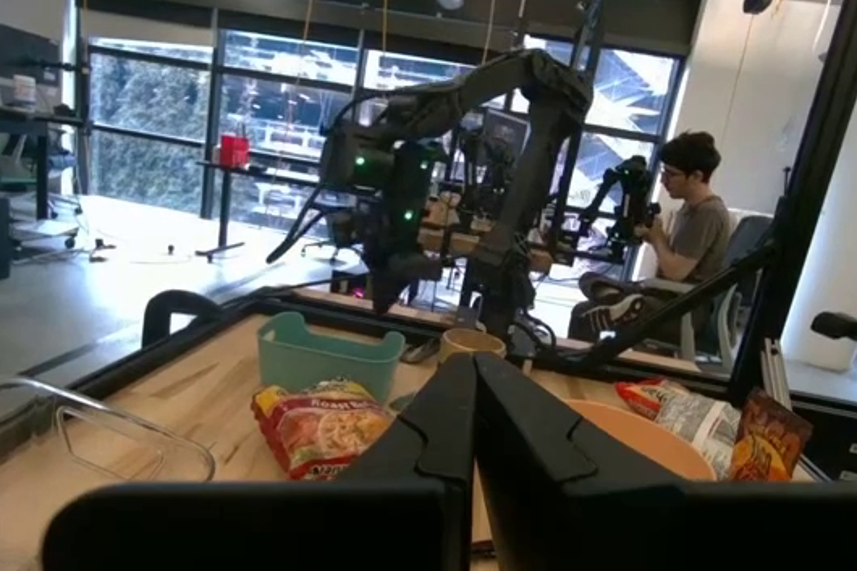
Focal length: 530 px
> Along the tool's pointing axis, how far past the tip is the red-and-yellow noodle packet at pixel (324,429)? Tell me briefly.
Roughly 25.6cm ahead of the tips.
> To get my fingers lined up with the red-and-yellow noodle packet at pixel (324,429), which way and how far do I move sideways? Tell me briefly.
Close to 9.5cm to the left.
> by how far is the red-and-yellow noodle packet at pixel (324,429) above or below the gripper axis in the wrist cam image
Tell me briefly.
19.4cm down.
